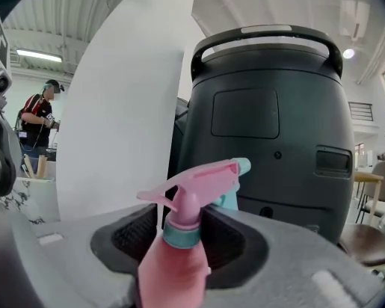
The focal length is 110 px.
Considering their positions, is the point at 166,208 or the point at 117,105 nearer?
the point at 117,105

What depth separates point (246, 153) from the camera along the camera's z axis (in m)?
0.246

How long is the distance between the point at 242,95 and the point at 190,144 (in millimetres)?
187

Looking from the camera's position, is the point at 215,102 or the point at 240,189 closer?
the point at 240,189

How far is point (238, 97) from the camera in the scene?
26.1 centimetres

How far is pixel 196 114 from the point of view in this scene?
32.2 cm

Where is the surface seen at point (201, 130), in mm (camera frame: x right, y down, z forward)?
(25, -64, 307)

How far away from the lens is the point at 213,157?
284 millimetres

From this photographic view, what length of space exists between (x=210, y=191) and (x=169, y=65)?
324 mm

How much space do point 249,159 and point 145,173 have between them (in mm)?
236

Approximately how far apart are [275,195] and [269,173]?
0.163ft

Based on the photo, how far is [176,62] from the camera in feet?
0.889

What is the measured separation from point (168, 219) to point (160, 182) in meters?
0.191

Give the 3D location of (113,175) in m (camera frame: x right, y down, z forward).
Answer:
(-0.153, 0.043, 0.187)

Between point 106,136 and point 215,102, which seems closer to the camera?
point 106,136

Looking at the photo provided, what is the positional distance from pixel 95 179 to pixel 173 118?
0.757ft

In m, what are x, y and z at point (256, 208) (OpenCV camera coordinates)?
(0.145, 0.119, 0.227)

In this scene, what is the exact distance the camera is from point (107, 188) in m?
0.179

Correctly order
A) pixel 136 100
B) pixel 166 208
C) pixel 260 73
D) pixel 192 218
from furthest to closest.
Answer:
pixel 166 208, pixel 260 73, pixel 136 100, pixel 192 218

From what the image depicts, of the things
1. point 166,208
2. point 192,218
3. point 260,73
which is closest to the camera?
point 192,218

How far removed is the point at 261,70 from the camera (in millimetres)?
233

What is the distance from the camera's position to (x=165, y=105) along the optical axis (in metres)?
0.265

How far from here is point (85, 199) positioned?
0.146 metres
